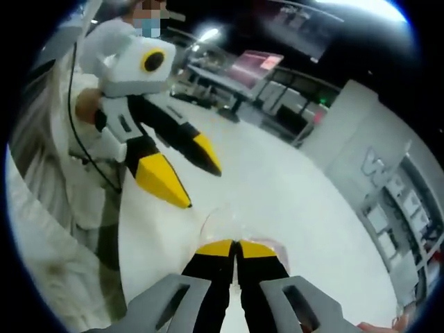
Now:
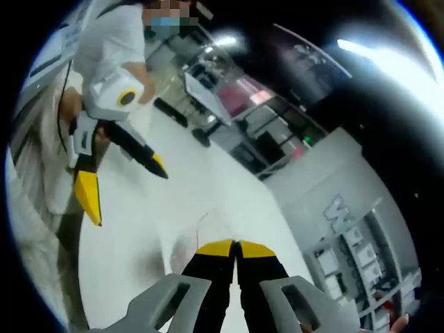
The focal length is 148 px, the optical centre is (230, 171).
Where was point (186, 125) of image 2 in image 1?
[209, 108]
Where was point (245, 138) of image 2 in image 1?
[265, 115]
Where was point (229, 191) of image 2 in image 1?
[275, 158]
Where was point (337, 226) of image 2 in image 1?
[377, 179]
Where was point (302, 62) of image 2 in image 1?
[293, 21]
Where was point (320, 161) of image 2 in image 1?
[343, 119]
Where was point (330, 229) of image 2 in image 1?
[371, 184]
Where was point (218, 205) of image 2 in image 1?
[271, 171]
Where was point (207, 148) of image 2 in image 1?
[237, 124]
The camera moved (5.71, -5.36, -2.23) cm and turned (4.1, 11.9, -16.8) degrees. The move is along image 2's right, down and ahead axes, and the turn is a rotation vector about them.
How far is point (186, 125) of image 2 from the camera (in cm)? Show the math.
Same point in image 1: (209, 108)
Lens distortion: too large to triangulate
Estimated depth ≈ 55.1 cm
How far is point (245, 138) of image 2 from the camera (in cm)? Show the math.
Same point in image 1: (265, 115)
Lens distortion: too large to triangulate
Estimated depth ≈ 240.1 cm
